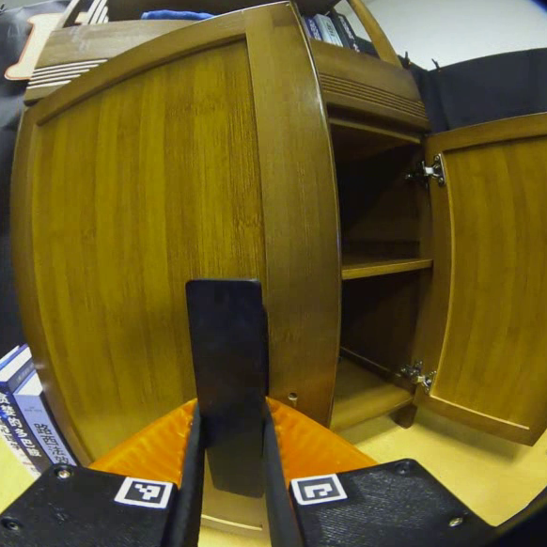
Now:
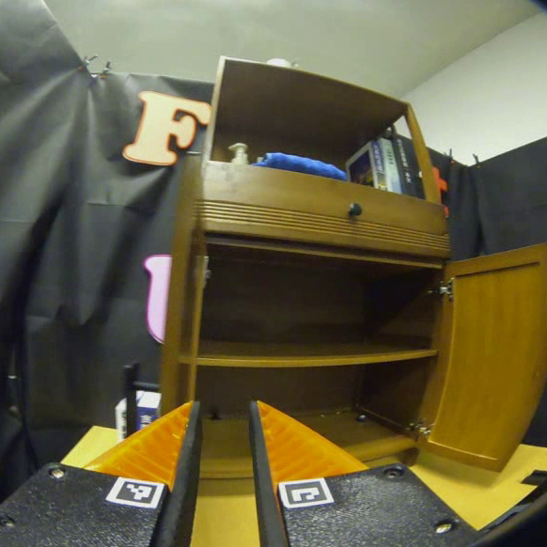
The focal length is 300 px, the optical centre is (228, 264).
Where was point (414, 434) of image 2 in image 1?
[408, 384]
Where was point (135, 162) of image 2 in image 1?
[17, 80]
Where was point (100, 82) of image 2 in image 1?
out of view
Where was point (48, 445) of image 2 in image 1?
out of view
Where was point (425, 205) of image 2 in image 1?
[383, 65]
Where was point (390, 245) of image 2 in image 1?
[338, 100]
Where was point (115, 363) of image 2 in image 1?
[16, 319]
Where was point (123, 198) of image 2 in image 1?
[2, 120]
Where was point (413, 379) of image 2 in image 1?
[398, 302]
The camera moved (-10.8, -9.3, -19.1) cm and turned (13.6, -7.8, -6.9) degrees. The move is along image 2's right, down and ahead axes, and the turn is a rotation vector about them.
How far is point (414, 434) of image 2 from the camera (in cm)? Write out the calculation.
In image 1: (408, 384)
Lens distortion: too large to triangulate
Depth ≈ 51.0 cm
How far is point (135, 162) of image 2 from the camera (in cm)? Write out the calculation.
In image 1: (17, 80)
Lens distortion: too large to triangulate
Depth ≈ 83.0 cm
